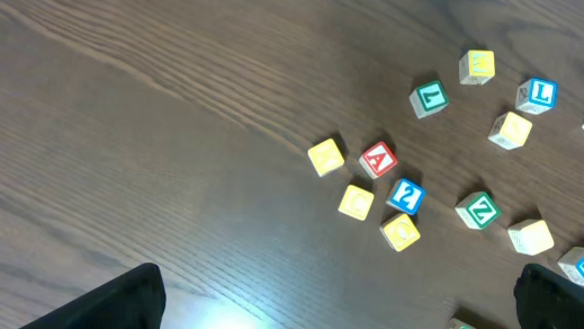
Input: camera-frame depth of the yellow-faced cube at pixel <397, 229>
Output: 38.5 cm
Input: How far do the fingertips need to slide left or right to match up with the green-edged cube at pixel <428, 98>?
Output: 10.2 cm right
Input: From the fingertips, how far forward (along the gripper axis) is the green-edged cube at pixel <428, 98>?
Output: 32.4 cm
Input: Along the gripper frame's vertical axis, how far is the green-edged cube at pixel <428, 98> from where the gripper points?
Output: 5.0 cm down
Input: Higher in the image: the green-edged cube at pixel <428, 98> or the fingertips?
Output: the green-edged cube at pixel <428, 98>
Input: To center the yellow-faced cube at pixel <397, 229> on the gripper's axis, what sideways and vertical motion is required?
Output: 6.4 cm right, 16.7 cm down
